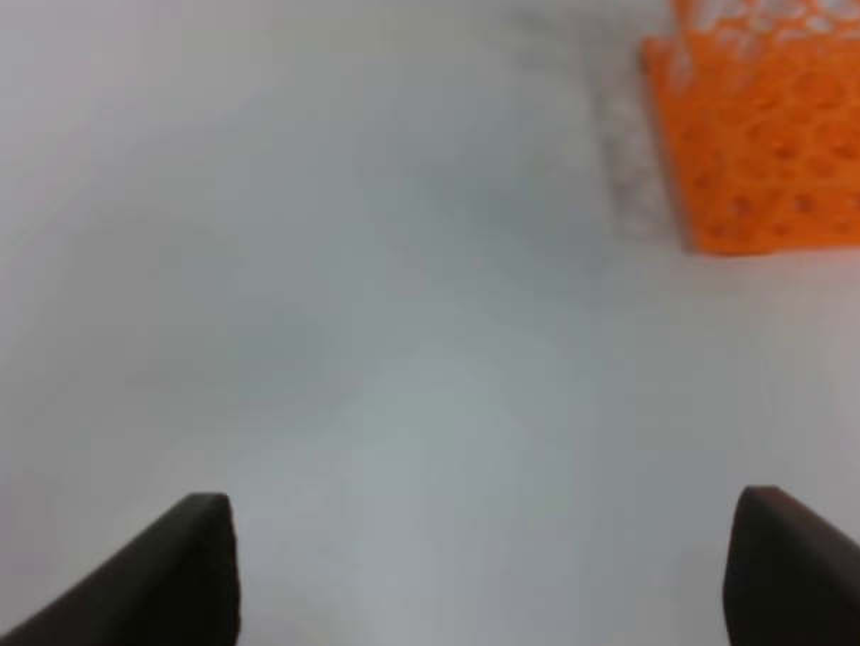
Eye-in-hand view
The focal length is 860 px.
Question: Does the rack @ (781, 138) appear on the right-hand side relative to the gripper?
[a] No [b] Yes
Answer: b

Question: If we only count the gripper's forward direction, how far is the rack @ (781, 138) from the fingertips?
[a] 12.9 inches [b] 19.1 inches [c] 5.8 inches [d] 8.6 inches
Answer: a

